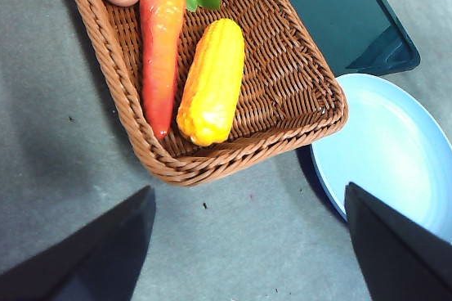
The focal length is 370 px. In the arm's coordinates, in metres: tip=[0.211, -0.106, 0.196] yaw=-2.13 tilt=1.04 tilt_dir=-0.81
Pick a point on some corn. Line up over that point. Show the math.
Corn: at (212, 82)
Spot straight below the gripper: (152, 293)
Error right in the picture ≈ 0.013 m
Error up in the picture ≈ 0.141 m
Picture right, in the arm's axes = (cos(yaw), sin(yaw)) = (cos(-2.13), sin(-2.13)) = (-0.531, -0.848)
Picture up, in the arm's axes = (-sin(yaw), cos(yaw)) = (0.848, -0.531)
Move = error right * picture right + error up * picture up = 0.013 * (-0.531, -0.848) + 0.141 * (0.848, -0.531) = (0.113, -0.086) m
Goal = tip + move = (0.211, -0.106) + (0.113, -0.086) = (0.324, -0.192) m
Length of the move = sqrt(0.113^2 + (-0.086)^2) = 0.142 m
Lined up before the move (within 0.02 m)? 0.142 >= 0.02, so no
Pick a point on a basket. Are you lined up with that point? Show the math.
Basket: at (298, 85)
Spot straight below the gripper: (152, 293)
Error right in the picture ≈ 0.105 m
Error up in the picture ≈ 0.181 m
Picture right, in the arm's axes = (cos(yaw), sin(yaw)) = (cos(-2.13), sin(-2.13)) = (-0.531, -0.848)
Picture up, in the arm's axes = (-sin(yaw), cos(yaw)) = (0.848, -0.531)
Move = error right * picture right + error up * picture up = 0.105 * (-0.531, -0.848) + 0.181 * (0.848, -0.531) = (0.098, -0.185) m
Goal = tip + move = (0.211, -0.106) + (0.098, -0.185) = (0.309, -0.291) m
Length of the move = sqrt(0.098^2 + (-0.185)^2) = 0.209 m
Lined up (within 0.02 m)? 0.209 >= 0.02, so no
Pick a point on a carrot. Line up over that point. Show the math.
Carrot: at (160, 52)
Spot straight below the gripper: (152, 293)
Error right in the picture ≈ -0.029 m (as if seen from straight overhead; perspective puts the point's pixel right of the landing spot)
Error up in the picture ≈ 0.169 m
Picture right, in the arm's axes = (cos(yaw), sin(yaw)) = (cos(-2.13), sin(-2.13)) = (-0.531, -0.848)
Picture up, in the arm's axes = (-sin(yaw), cos(yaw)) = (0.848, -0.531)
Move = error right * picture right + error up * picture up = -0.029 * (-0.531, -0.848) + 0.169 * (0.848, -0.531) = (0.159, -0.065) m
Goal = tip + move = (0.211, -0.106) + (0.159, -0.065) = (0.370, -0.171) m
Length of the move = sqrt(0.159^2 + (-0.065)^2) = 0.172 m
Lined up before the move (within 0.02 m)? 0.172 >= 0.02, so no
